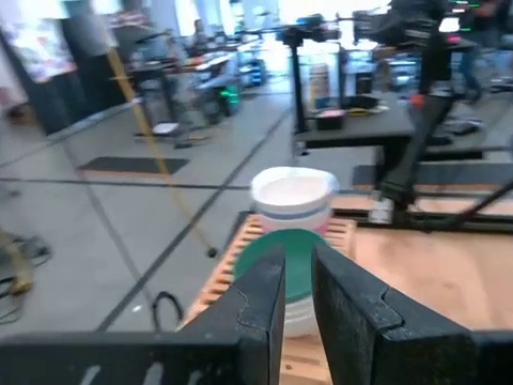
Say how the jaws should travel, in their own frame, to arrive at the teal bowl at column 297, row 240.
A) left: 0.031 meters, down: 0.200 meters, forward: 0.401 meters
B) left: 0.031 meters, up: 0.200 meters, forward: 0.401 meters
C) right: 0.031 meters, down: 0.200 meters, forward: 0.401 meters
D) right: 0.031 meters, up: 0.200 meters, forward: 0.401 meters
C) right: 0.031 meters, down: 0.200 meters, forward: 0.401 meters

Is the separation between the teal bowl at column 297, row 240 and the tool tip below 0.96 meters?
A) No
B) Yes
B) Yes

